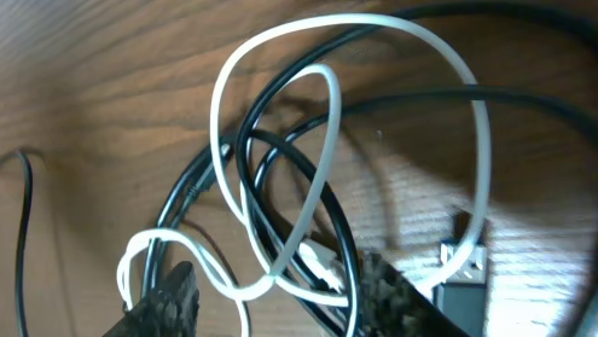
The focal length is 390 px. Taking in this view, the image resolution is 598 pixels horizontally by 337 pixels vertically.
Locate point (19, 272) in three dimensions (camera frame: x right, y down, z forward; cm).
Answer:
(-21.1, 7.9, 28.1)

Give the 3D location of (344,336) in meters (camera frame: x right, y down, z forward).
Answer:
(0.016, 0.059, 0.140)

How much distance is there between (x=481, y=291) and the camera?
0.404 ft

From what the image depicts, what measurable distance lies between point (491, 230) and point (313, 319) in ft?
0.252

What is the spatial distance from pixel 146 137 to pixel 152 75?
0.032m

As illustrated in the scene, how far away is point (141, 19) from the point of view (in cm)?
18.8

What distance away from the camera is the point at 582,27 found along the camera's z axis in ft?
0.340

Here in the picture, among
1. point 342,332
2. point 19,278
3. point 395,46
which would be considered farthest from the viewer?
point 19,278

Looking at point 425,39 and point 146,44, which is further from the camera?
point 146,44

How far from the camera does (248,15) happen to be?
0.510ft

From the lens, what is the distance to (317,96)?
14.5 cm

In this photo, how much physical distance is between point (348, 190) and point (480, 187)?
0.143 feet

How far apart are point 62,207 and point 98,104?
8.5 cm

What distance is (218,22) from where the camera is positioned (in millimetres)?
164

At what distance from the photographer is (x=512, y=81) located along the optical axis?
0.114 m

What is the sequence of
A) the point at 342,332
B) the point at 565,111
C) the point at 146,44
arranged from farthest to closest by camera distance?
the point at 146,44 > the point at 342,332 > the point at 565,111

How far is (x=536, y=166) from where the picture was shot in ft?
0.374

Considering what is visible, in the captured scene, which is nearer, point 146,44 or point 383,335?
point 383,335

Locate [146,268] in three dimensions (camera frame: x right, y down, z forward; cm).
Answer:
(-7.8, 5.1, 19.6)

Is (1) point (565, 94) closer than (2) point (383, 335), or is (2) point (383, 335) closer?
(2) point (383, 335)

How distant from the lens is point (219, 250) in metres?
0.182

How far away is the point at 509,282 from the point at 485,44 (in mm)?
71

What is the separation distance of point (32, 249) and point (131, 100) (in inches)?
6.76
